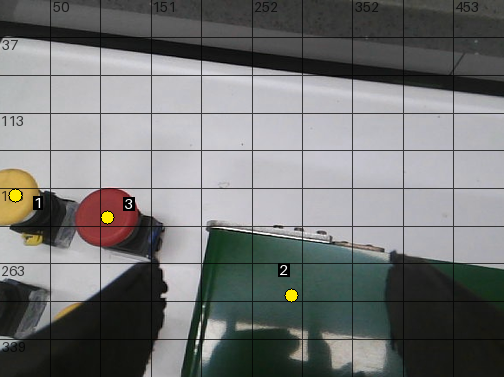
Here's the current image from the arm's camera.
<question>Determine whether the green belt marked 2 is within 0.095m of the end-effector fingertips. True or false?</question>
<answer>false</answer>
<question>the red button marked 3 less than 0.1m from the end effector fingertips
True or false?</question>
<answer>false</answer>
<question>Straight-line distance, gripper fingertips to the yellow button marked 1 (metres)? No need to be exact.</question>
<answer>0.22m</answer>
